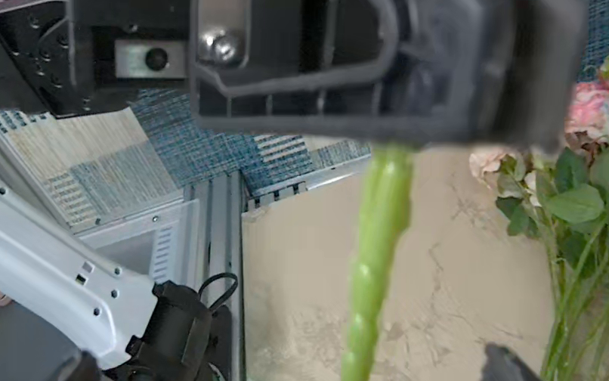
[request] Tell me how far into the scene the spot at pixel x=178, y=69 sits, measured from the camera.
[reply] 0.138 m
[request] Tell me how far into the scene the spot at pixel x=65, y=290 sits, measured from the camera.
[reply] 0.411 m
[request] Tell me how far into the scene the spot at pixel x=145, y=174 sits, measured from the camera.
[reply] 0.776 m
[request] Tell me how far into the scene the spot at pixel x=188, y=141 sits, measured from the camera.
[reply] 0.749 m
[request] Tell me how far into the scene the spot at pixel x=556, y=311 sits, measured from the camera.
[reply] 0.504 m
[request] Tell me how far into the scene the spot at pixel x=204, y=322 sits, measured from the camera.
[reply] 0.492 m
